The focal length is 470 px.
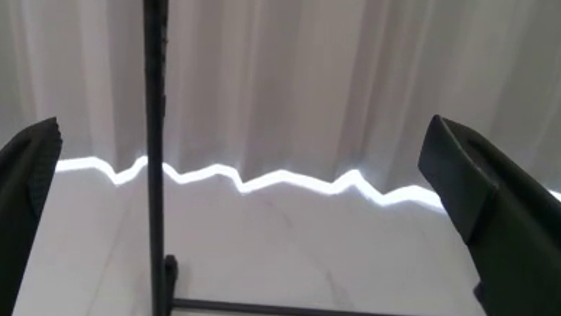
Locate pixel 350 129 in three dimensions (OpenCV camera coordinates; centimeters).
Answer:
(18.3, -7.7, 133.3)

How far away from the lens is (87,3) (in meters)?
1.110

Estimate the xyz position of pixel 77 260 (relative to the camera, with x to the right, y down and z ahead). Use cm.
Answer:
(-47.4, 24.1, 106.0)

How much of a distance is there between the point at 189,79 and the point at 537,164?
0.993 metres

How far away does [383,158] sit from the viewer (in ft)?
4.553

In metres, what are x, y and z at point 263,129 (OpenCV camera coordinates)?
(-0.051, -0.079, 1.325)

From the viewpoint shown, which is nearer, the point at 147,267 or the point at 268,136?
the point at 147,267

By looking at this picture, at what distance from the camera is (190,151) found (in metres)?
1.341

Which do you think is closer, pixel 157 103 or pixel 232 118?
pixel 157 103

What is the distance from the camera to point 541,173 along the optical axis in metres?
1.450

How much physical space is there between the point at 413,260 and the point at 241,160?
1.682 ft

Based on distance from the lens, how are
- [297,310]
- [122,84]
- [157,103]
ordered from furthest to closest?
[122,84] → [297,310] → [157,103]

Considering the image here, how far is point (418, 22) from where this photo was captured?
3.959ft

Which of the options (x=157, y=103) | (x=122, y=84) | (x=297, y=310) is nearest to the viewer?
(x=157, y=103)

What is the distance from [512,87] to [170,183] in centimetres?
93.3

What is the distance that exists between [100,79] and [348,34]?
2.138 feet

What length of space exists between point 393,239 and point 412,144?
0.860 ft

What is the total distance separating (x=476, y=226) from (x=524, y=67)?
1229 mm

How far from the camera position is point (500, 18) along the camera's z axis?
121.2 centimetres

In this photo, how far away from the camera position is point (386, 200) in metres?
1.411

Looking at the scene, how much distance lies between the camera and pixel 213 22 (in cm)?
118.0

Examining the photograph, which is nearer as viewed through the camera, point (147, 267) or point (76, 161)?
point (147, 267)

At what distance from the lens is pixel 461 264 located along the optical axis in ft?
4.114
